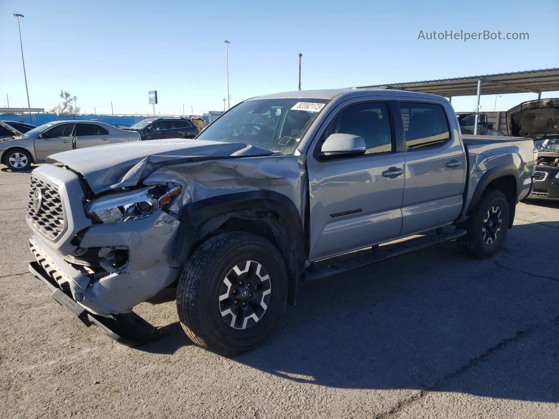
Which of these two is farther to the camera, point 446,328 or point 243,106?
point 243,106

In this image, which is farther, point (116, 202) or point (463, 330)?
point (463, 330)

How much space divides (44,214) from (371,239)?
8.99 feet

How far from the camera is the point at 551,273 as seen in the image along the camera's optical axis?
502 centimetres

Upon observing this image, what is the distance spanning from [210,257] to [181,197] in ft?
1.47

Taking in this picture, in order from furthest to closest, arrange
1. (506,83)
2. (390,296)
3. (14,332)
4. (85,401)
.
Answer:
1. (506,83)
2. (390,296)
3. (14,332)
4. (85,401)

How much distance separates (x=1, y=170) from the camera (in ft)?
45.8

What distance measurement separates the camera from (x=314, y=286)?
461 cm

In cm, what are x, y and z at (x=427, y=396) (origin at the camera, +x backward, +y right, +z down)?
(-276, 94, 118)

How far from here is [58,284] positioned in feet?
9.64

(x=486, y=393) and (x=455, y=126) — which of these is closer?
(x=486, y=393)

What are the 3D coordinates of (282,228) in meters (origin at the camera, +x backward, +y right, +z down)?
(-3.44, 0.02, 0.15)

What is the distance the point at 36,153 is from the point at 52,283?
1251cm

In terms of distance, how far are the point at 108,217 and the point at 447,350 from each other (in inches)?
103

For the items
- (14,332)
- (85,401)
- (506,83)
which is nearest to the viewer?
(85,401)

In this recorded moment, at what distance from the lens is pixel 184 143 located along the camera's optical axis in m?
3.70

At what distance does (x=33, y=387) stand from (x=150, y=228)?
126 cm

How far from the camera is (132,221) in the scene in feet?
8.92

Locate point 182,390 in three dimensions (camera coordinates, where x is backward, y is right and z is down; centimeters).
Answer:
(-277, -62, 115)

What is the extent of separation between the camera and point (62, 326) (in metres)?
3.55

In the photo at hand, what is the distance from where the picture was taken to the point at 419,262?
17.8ft

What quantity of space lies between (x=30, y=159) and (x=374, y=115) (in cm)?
1313

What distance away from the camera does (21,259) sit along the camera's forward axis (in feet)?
16.9
